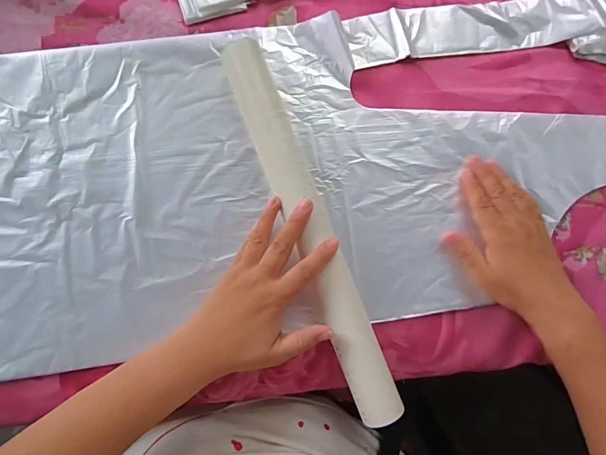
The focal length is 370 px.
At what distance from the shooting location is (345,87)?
37.3 cm

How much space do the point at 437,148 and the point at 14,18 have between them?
429 mm

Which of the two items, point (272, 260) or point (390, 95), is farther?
point (390, 95)

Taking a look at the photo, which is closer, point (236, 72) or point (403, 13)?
point (236, 72)

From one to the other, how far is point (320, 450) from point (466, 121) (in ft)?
1.159

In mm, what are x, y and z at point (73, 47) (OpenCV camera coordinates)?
(-220, -172, 358)

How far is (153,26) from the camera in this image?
0.372 meters

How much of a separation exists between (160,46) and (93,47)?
0.063m

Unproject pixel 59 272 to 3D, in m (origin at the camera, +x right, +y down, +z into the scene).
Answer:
(-0.226, 0.042, 0.346)

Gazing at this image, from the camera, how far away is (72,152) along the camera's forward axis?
0.357 metres

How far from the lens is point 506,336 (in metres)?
0.360

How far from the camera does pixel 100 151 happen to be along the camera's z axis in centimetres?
35.9

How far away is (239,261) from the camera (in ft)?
1.077

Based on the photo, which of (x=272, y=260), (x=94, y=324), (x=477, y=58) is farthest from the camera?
(x=477, y=58)

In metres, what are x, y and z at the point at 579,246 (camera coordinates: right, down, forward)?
(0.281, 0.019, 0.372)

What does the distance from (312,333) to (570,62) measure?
1.236ft

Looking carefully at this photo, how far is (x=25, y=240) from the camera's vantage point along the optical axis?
13.67 inches

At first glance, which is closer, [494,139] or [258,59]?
[258,59]

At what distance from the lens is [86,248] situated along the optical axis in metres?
0.349

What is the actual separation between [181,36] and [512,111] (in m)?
0.340

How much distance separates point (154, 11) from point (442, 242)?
36.8 cm

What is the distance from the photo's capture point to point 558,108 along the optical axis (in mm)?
378

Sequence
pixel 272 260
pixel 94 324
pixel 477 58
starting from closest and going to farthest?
pixel 272 260 < pixel 94 324 < pixel 477 58
